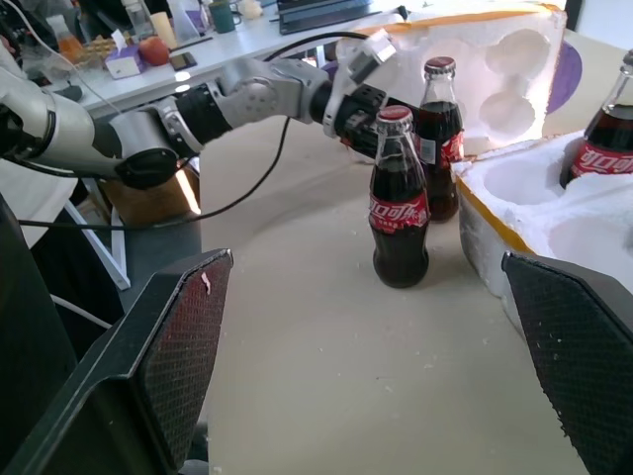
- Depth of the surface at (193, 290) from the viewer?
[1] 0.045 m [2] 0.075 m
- 2
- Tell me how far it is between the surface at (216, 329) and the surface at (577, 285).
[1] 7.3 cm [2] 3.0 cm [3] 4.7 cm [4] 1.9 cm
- 1
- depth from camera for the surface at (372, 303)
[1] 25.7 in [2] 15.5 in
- 2
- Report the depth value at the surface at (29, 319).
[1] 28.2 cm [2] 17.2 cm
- 1
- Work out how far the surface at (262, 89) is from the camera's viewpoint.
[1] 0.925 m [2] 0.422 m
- 2
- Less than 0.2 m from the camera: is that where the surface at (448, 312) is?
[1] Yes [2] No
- 2
